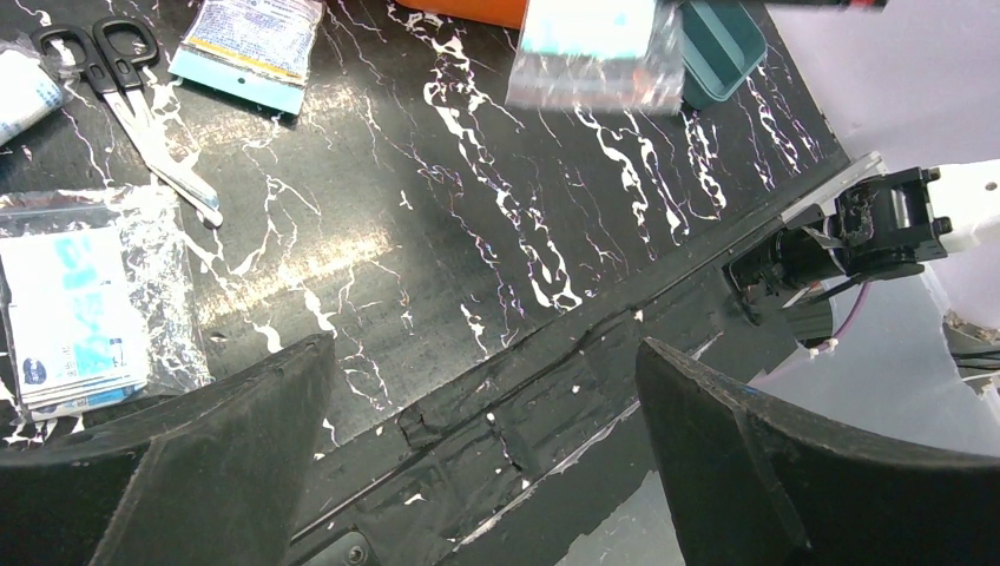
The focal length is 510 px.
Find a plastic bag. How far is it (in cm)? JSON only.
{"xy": [598, 59], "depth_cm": 26.0}
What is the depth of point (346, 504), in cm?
31.8
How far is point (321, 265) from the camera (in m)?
0.339
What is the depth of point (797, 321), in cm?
54.4
